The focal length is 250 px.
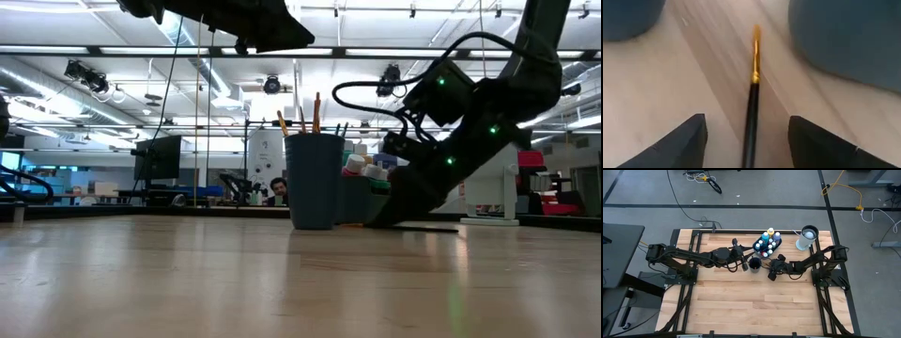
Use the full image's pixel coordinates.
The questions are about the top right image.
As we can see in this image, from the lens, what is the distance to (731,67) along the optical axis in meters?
0.124

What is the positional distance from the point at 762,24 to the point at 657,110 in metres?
0.075

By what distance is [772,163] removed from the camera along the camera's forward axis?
0.345 feet

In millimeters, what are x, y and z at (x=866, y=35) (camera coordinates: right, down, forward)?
(40, -17, 92)

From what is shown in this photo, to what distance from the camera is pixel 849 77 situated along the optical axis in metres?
0.125

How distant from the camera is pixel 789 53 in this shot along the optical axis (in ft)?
0.443

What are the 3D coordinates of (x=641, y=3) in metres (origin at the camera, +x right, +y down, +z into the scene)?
(-0.048, -0.035, 0.103)

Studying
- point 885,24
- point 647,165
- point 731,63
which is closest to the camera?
point 647,165

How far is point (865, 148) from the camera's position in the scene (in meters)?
0.117

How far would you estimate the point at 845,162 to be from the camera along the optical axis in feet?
0.220

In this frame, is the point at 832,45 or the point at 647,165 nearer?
the point at 647,165

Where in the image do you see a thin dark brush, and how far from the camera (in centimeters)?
(751, 126), 10.9 centimeters

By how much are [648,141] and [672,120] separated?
0.014 m

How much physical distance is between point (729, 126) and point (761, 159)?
2.0 centimetres

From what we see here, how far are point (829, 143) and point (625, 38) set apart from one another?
0.104m

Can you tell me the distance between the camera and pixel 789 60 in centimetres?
13.3

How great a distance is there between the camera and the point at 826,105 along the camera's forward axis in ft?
0.408

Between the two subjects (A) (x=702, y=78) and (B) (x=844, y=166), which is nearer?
(B) (x=844, y=166)
